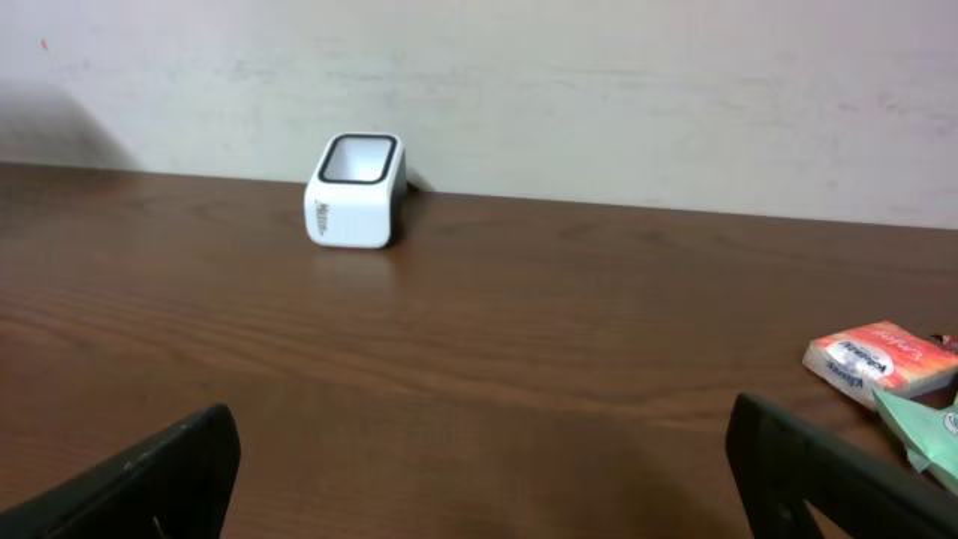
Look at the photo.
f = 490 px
Checking: how far is the green packet at (x=922, y=425) from my camera right now? No need to be exact. Answer in a sentence.

From the viewpoint of this photo, the green packet at (x=922, y=425) is 29 cm away.

Give the horizontal offset in the image from the fingertips to the green packet at (x=922, y=425). No need to be exact. Answer in a sentence.

I need to move sideways to line up with the green packet at (x=922, y=425), and the move is 27 cm right.

